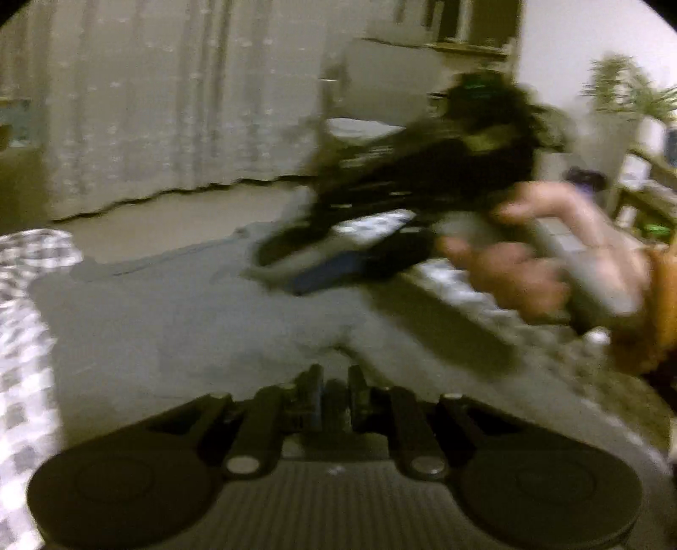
Between the spot at pixel [284, 176] and the long curtain at pixel [148, 105], the object deeper in the scene is the spot at pixel [284, 176].
Between the spot at pixel [442, 124] and the spot at pixel [238, 166], the nearer to the camera turns out to be the spot at pixel [442, 124].
Looking through the camera, the spot at pixel [194, 235] is about 117 centimetres away.
Measured point to point, the long curtain at pixel [148, 105] and the spot at pixel [442, 124] are 165 centimetres apart.
